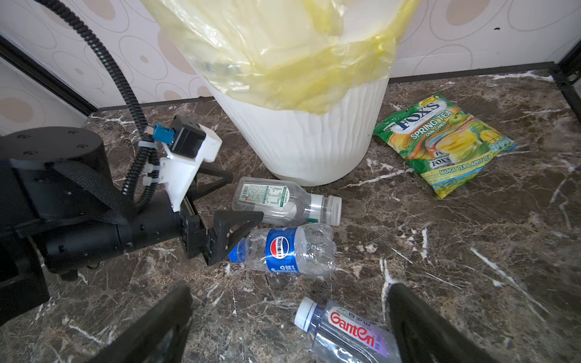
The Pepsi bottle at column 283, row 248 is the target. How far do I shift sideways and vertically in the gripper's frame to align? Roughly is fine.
6 mm to the left, 104 mm down
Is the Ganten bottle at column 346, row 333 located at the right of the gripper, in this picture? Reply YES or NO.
YES
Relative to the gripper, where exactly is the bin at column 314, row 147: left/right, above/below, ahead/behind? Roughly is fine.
32 mm to the right, 9 mm up, 175 mm forward
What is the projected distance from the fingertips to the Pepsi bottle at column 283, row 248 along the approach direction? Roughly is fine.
~134 mm
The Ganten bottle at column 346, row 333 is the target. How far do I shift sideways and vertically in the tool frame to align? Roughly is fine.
61 mm to the right, 145 mm down
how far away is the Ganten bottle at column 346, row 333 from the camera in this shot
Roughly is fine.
~215 mm
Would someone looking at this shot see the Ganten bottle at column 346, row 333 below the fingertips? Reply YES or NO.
YES
